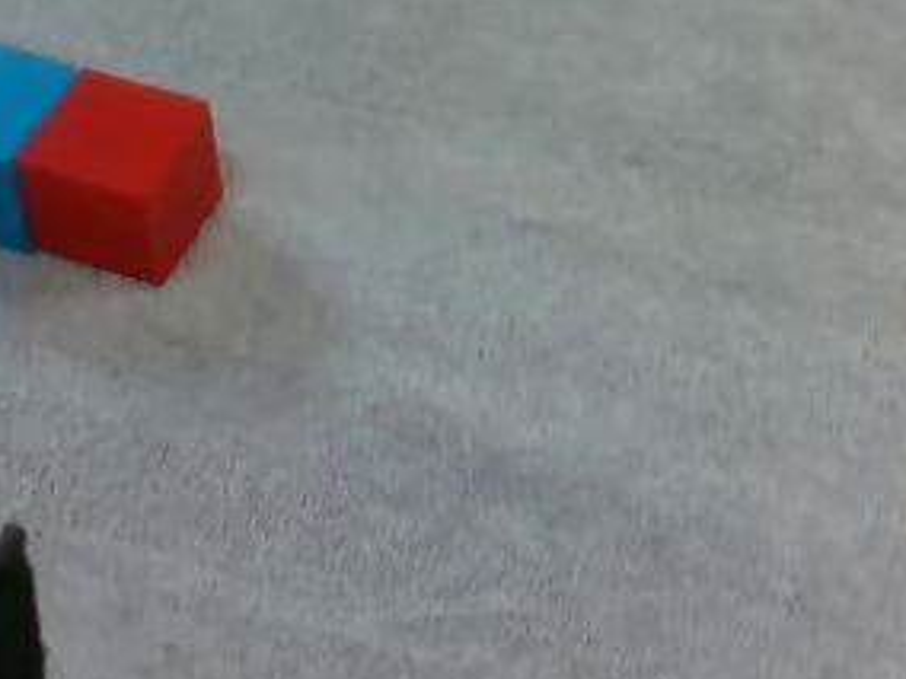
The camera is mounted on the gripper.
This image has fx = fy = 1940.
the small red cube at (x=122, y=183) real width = 6 cm
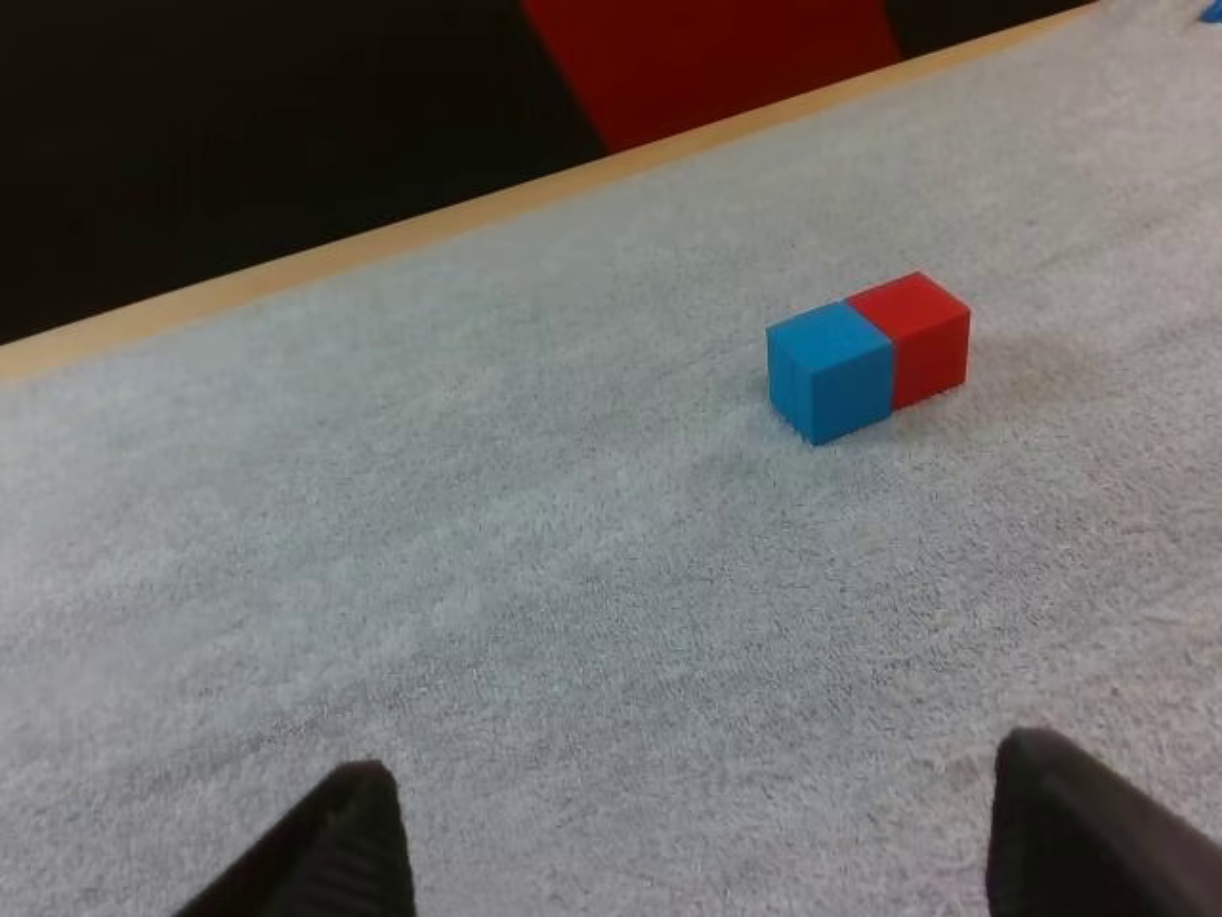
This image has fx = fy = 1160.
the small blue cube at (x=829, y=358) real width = 6 cm
